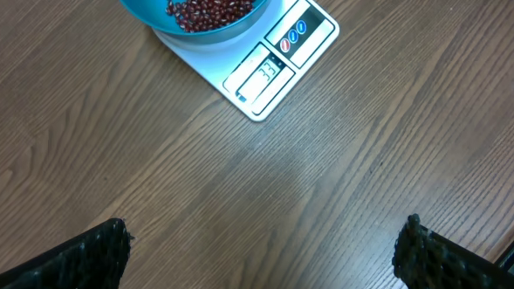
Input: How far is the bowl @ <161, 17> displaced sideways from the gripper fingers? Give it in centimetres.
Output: 11.4 cm to the left
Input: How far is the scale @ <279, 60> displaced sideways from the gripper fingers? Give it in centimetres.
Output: 1.4 cm to the right
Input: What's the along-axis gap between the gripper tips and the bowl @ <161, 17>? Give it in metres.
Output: roughly 0.261 m
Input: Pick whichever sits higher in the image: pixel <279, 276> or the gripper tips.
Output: the gripper tips
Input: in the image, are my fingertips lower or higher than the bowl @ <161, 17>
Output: lower
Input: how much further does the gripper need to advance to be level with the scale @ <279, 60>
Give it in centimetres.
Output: roughly 26.0 cm
